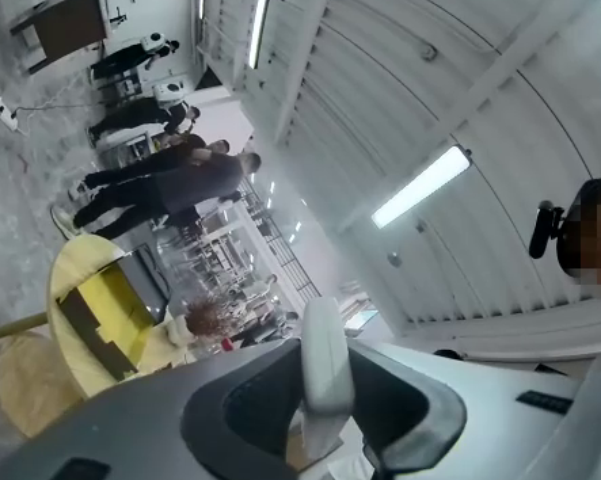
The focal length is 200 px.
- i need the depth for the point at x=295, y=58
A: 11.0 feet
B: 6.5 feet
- B
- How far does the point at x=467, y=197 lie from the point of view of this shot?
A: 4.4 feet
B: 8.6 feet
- A
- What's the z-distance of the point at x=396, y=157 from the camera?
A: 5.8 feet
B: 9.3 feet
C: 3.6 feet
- A
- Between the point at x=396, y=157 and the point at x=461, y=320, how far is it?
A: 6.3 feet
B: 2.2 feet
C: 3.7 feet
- A
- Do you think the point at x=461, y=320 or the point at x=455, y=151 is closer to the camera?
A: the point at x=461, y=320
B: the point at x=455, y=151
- B
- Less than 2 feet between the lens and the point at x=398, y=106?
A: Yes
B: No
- B
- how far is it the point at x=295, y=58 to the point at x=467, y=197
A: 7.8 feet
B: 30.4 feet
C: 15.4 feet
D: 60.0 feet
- A
